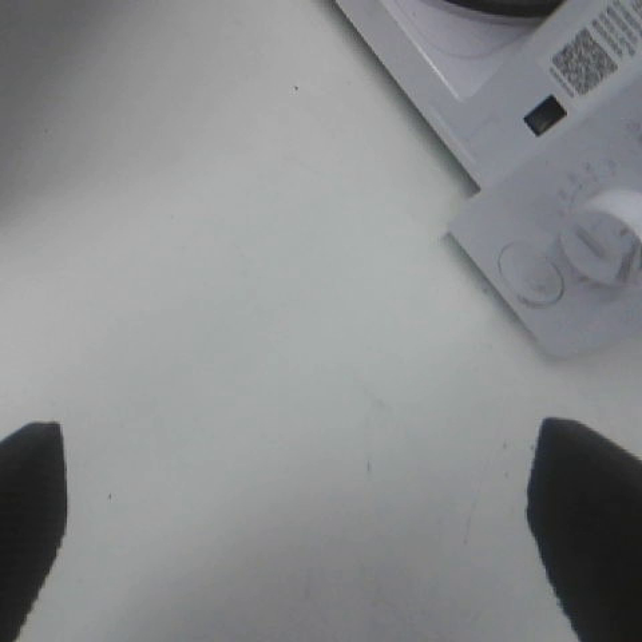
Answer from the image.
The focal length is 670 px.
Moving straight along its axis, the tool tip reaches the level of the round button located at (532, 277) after 21 cm.
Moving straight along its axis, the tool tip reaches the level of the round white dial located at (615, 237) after 15 cm.
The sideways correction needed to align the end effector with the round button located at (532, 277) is 12 cm to the right.
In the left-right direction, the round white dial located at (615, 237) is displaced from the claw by 12 cm to the right.
